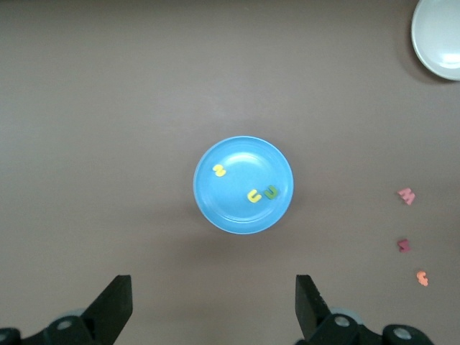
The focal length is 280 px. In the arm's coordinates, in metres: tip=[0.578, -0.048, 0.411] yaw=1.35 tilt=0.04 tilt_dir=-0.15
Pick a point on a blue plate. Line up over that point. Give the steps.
Blue plate: at (241, 164)
Going straight down, the gripper lands at: (226, 180)
Error right in the image ≈ 0.031 m
Error up in the image ≈ 0.031 m
Image right, in the arm's axes = (cos(yaw), sin(yaw)) = (cos(1.35), sin(1.35)) = (0.219, 0.976)
Image up, in the arm's axes = (-sin(yaw), cos(yaw)) = (-0.976, 0.219)
Move = error right * image right + error up * image up = 0.031 * (0.219, 0.976) + 0.031 * (-0.976, 0.219) = (-0.023, 0.037) m
Target = tip + move = (0.578, -0.048) + (-0.023, 0.037) = (0.555, -0.011) m
Length of the move = sqrt((-0.023)^2 + 0.037^2) = 0.044 m
Lined up to begin with (within 0.02 m)? 0.044 >= 0.02, so no
